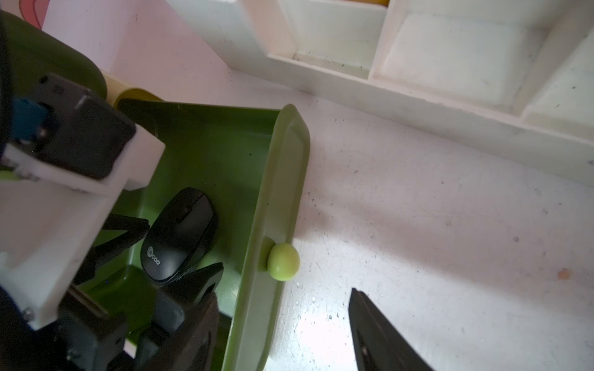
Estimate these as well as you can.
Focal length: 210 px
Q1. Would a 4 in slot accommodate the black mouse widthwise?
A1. Yes.

